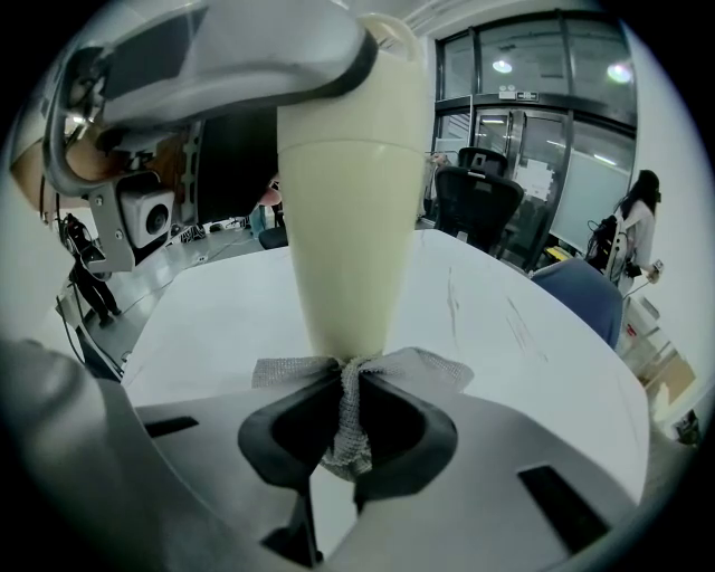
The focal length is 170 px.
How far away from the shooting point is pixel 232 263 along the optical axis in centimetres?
28.5

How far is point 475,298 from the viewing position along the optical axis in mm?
226

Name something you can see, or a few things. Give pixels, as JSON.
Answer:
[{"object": "grey mesh cloth", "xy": [436, 368]}]

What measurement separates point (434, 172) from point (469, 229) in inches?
101.97

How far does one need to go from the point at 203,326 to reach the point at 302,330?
13.0 centimetres

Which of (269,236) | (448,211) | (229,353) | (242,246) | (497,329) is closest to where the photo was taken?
(229,353)

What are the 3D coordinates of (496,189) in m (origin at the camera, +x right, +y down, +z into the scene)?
(0.736, -0.514, 0.634)

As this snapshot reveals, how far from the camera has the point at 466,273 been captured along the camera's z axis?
285 mm

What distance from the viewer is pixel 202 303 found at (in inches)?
7.78

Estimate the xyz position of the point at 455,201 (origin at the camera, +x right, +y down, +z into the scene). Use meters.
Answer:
(0.604, -0.519, 0.844)

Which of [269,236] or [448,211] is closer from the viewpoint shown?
[448,211]

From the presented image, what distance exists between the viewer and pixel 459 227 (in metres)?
0.913

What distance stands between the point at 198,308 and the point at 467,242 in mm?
1235

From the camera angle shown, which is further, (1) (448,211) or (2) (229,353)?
(1) (448,211)

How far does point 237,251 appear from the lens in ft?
7.047

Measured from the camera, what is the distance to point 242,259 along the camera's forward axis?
296 millimetres

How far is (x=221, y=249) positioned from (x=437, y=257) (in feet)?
9.804

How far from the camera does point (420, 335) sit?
0.585 feet
